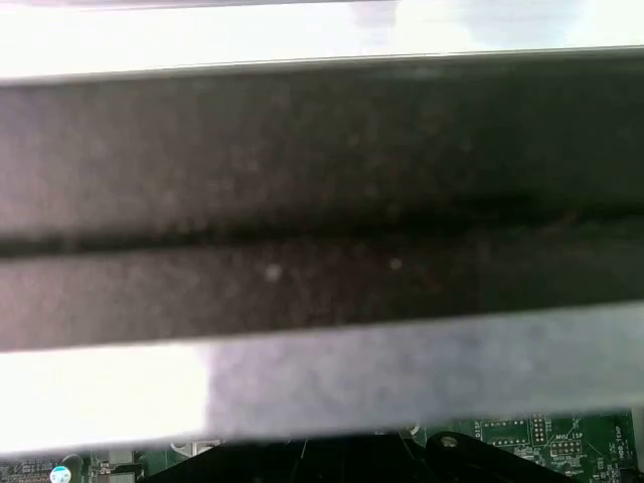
- the surface at (x=173, y=463) ↔ the surface at (x=575, y=458) distance: 16.8 cm
- the surface at (x=166, y=451) camera distance: 16.2 cm
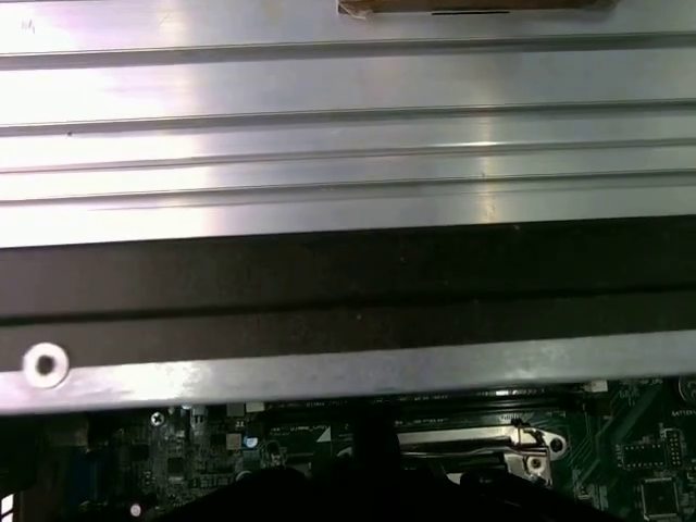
- the surface at (x=535, y=33) ↔ the surface at (x=197, y=432) distance: 27.2 cm
- the surface at (x=106, y=30) camera distance: 23.3 cm
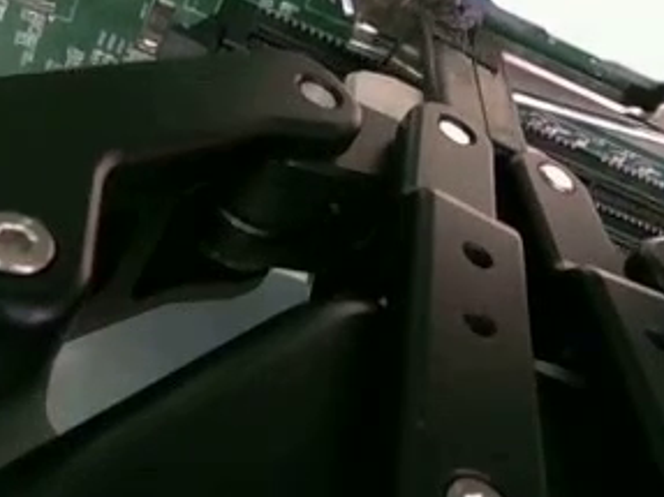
- the surface at (x=77, y=280) ↔ the surface at (x=410, y=470) distance: 3.0 cm
- the surface at (x=202, y=79) camera distance: 10.4 cm
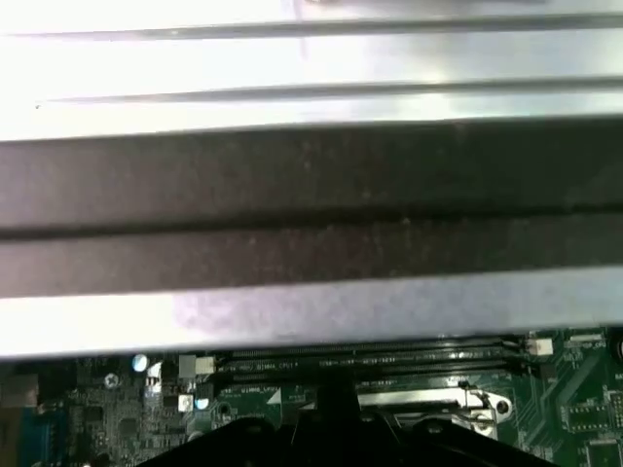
- the surface at (x=606, y=345) ↔ the surface at (x=231, y=94) distance: 23.0 cm
- the surface at (x=606, y=345) camera distance: 18.1 cm
